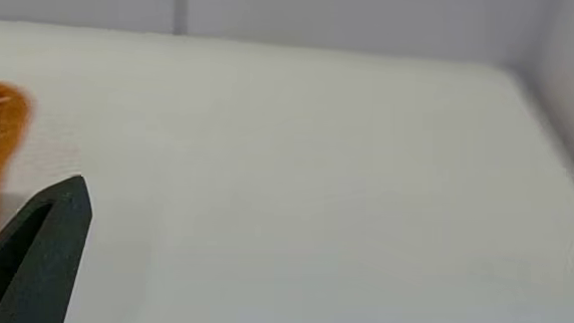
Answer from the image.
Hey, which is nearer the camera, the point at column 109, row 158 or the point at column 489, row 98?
The point at column 109, row 158
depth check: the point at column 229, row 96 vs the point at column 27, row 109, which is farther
The point at column 229, row 96
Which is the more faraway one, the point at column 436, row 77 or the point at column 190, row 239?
The point at column 436, row 77
